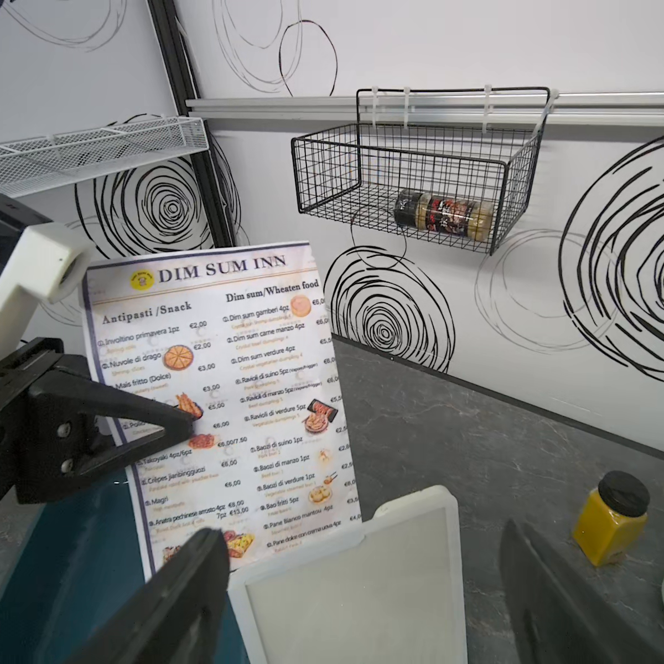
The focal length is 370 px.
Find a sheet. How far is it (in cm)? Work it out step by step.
Position in the image: (222, 391)
Edges: (193, 252), (248, 561)
Size in pixels = sqrt((248 - 193)**2 + (561 - 252)**2) = 314 px
True size ~ 19.3 cm
Depth = focal length * true size / size in pixels = 370 * 19.3 / 314 = 22.7 cm
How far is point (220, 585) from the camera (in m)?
0.09
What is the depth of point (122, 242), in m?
0.73
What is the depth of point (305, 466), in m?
0.26
